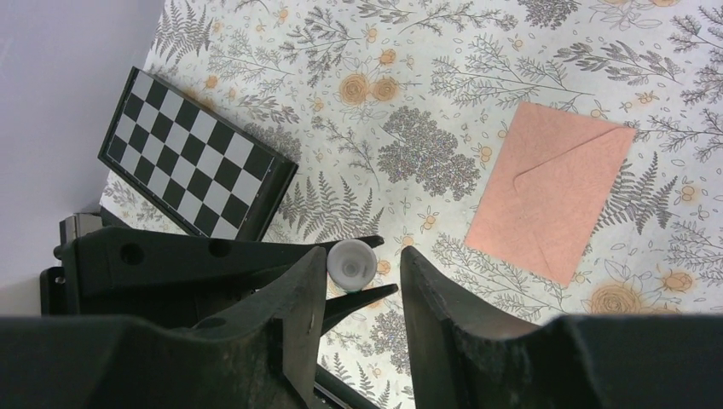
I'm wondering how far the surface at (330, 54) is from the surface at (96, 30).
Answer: 394 millimetres
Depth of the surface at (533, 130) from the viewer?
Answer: 380 millimetres
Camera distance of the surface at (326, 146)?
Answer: 471 millimetres
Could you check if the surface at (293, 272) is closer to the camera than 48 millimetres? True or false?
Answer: false
